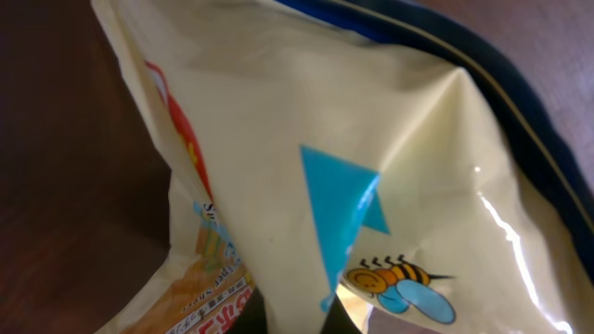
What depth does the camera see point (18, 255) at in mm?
around 168 mm
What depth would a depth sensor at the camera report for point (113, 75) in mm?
around 112 mm
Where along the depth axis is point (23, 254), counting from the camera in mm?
around 167 mm
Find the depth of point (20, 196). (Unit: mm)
around 148 mm
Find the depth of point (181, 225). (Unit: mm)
around 139 mm
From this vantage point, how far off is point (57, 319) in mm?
around 189 mm
